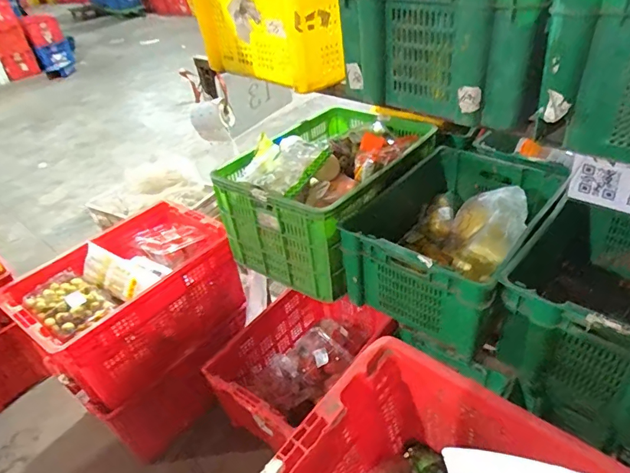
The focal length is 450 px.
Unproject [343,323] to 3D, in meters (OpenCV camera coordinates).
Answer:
(0.119, 0.357, 1.871)

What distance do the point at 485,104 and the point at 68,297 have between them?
1204 millimetres

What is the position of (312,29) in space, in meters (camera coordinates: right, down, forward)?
(-0.005, -0.422, 0.934)

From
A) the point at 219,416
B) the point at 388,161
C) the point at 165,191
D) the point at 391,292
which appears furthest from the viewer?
the point at 165,191

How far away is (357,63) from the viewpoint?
2.960ft

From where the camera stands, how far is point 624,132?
595 millimetres

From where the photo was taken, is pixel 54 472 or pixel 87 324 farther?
pixel 54 472

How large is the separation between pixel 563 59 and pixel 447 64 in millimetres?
215

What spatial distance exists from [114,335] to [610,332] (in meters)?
1.15

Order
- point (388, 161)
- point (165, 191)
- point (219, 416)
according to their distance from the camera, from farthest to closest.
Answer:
point (165, 191)
point (219, 416)
point (388, 161)

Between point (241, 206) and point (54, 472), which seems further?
point (54, 472)

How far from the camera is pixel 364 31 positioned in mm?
846

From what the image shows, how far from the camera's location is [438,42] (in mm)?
768

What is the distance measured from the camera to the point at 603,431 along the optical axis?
1179 millimetres

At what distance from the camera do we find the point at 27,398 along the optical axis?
5.587ft

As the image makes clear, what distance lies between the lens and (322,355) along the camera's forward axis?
1.51 m

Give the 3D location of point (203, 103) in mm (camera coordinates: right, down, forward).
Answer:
(-336, -404, 1411)

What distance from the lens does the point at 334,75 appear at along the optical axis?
102.1 cm

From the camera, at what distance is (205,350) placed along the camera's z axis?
1549 millimetres

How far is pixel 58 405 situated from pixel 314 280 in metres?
1.08

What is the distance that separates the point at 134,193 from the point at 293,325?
1100 mm

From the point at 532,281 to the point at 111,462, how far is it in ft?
4.93
